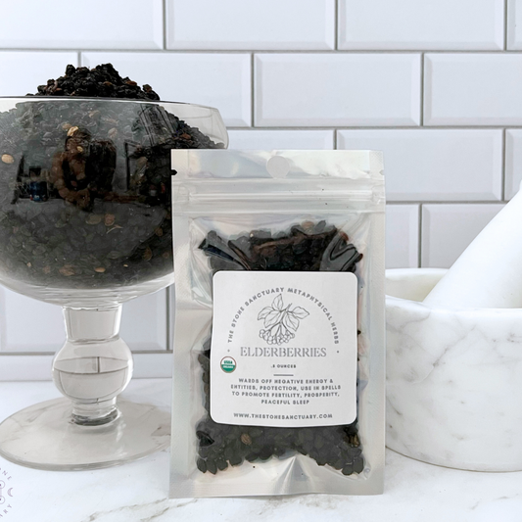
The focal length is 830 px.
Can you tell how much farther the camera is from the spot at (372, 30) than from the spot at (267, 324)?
4.7in

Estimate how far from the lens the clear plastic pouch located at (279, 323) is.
11.7in

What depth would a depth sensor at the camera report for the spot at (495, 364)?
12.0in

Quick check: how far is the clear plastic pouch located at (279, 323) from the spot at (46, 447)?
4.5in

